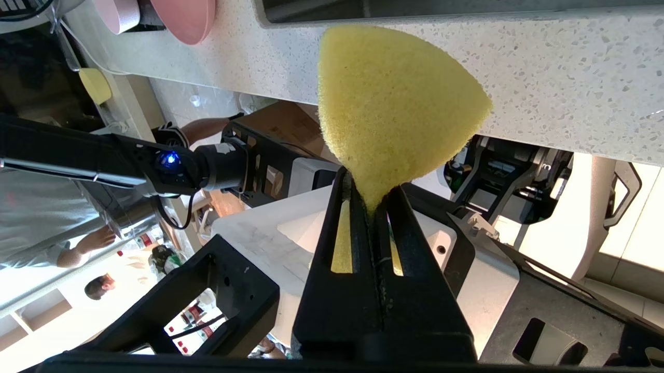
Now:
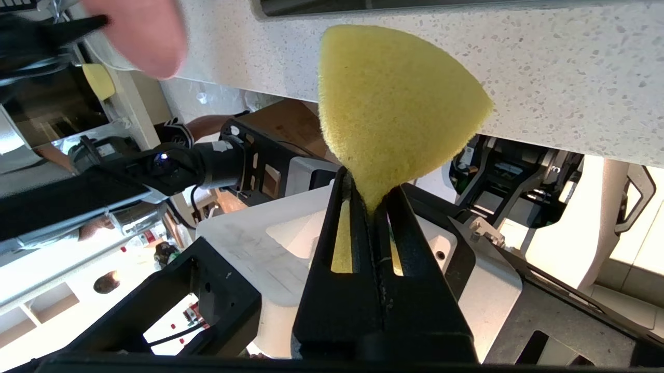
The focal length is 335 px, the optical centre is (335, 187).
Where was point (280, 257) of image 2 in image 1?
[293, 252]
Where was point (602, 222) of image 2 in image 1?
[591, 217]
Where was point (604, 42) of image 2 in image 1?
[590, 50]
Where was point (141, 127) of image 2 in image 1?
[138, 131]
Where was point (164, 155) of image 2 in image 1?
[171, 157]
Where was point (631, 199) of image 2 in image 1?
[618, 194]
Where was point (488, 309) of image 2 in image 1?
[487, 299]
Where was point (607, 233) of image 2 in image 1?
[596, 228]
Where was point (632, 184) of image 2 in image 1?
[619, 180]
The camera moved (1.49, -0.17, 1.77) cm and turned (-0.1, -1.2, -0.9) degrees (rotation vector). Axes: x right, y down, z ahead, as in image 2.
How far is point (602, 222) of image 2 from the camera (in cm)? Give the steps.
In image 1: (591, 217)
Lens distortion: small
Corrected for the turn = (591, 217) rotated by (0.1, 1.2, 0.9) degrees = (602, 221)
Disparity in y = 221 - 222 = -1 px, too small to triangulate
Depth by eye: about 85.8 cm
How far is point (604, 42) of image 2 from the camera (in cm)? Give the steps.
In image 1: (590, 50)
Lens distortion: small
Corrected for the turn = (590, 50) rotated by (0.1, 1.2, 0.9) degrees = (604, 51)
Disparity in y = 51 - 42 = 9 px, too small to triangulate
Depth by eye: about 20.6 cm
